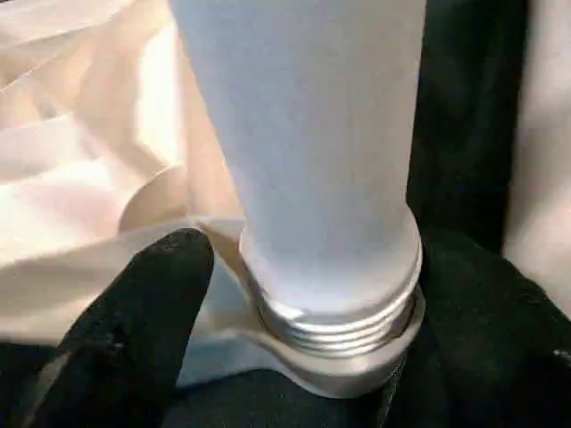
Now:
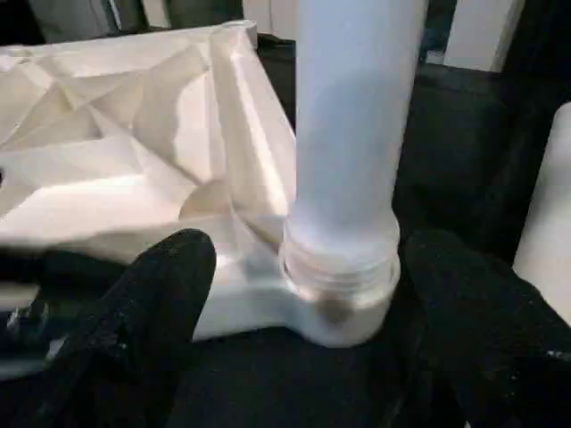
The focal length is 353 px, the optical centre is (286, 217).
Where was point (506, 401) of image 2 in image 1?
on the gripper
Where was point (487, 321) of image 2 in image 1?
on the gripper
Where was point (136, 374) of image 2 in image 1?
on the gripper
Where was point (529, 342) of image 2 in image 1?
on the gripper
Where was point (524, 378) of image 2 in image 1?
on the gripper
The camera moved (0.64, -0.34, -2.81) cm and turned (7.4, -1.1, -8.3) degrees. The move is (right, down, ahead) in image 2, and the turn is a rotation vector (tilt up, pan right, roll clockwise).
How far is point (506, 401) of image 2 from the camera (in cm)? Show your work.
In image 1: it moves with the camera, so can't triangulate
Depth ≈ 6.0 cm
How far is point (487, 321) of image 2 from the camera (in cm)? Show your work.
In image 1: it moves with the camera, so can't triangulate
Depth ≈ 7.0 cm
